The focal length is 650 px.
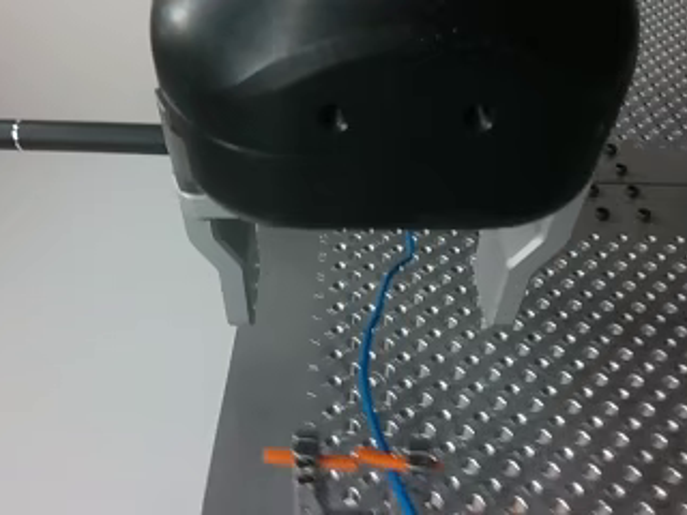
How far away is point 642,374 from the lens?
1.243 feet

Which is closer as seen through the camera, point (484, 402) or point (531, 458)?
point (531, 458)

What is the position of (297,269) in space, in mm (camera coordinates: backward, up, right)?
(-442, -8, -31)

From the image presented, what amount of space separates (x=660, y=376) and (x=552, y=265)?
10.3 cm

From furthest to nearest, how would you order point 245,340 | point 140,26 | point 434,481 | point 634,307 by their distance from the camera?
point 140,26
point 634,307
point 245,340
point 434,481

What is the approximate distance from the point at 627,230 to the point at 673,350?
11.5 centimetres

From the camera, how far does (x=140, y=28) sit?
5.532 ft

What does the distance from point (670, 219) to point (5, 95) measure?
182.3 cm

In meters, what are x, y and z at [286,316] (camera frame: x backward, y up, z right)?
(-0.408, -0.037, -0.036)

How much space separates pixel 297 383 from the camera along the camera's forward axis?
14.52 inches

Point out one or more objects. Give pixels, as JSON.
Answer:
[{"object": "orange clip", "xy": [355, 460]}]

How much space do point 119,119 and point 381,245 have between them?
5.238 feet

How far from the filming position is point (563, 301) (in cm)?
42.3

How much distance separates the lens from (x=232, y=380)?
1.212 ft

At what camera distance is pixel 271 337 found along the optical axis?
1.294ft

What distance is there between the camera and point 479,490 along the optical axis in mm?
320

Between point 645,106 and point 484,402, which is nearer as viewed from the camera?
point 484,402

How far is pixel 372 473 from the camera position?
0.32 m
